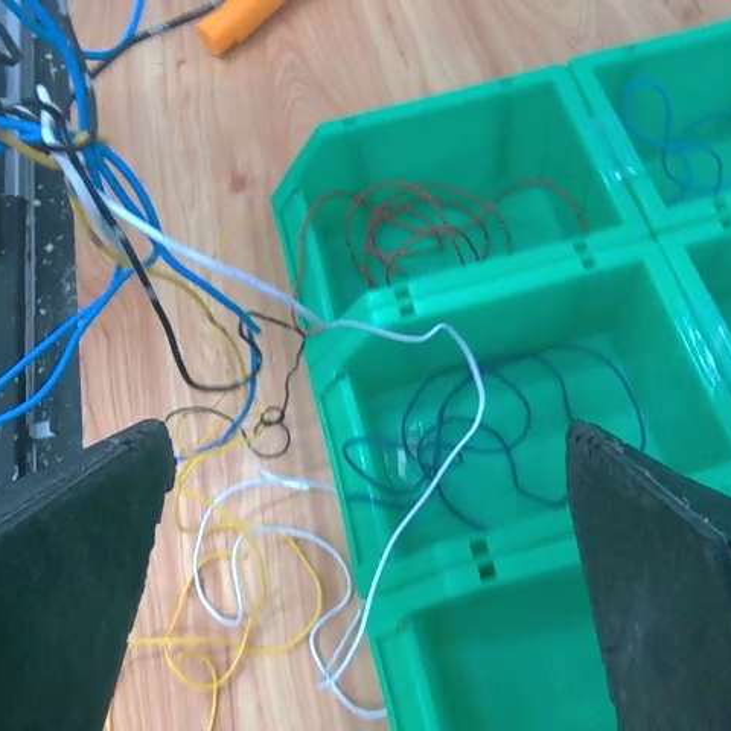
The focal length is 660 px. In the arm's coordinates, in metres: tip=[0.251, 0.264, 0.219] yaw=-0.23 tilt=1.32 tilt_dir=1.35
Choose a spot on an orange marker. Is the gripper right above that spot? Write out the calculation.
Orange marker: at (226, 31)
Going straight down, the gripper lands at: (391, 556)
Error right in the image ≈ -0.121 m
Error up in the image ≈ 0.378 m
Image right, in the arm's axes = (cos(yaw), sin(yaw)) = (cos(-0.23), sin(-0.23)) = (0.974, -0.228)
Image up, in the arm's axes = (-sin(yaw), cos(yaw)) = (0.228, 0.974)
Move = error right × image right + error up × image up = -0.121 × (0.974, -0.228) + 0.378 × (0.228, 0.974) = (-0.032, 0.396) m
Goal = tip + move = (0.251, 0.264) + (-0.032, 0.396) = (0.219, 0.660) m
Length of the move = √((-0.032)² + 0.396²) = 0.397 m
Lined up (within 0.02 m)? 0.397 ≥ 0.02, so no
